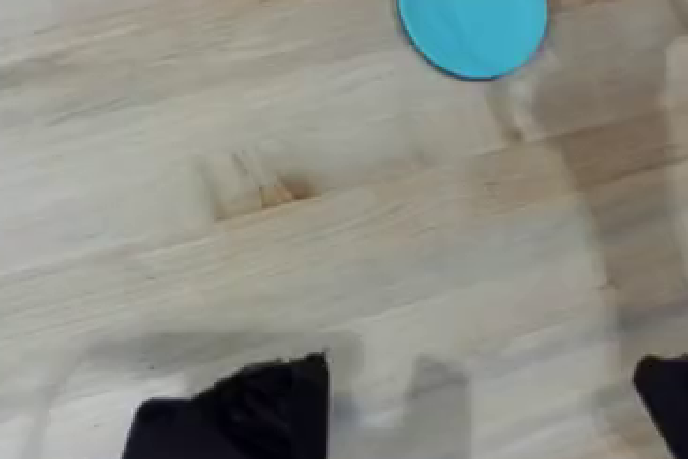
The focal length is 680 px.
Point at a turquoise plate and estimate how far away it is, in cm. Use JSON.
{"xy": [473, 21], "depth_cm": 50.7}
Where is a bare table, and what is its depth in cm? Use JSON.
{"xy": [15, 222], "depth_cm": 44.9}
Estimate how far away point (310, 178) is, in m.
0.483
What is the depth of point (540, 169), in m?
0.512
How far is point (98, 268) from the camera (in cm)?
45.5
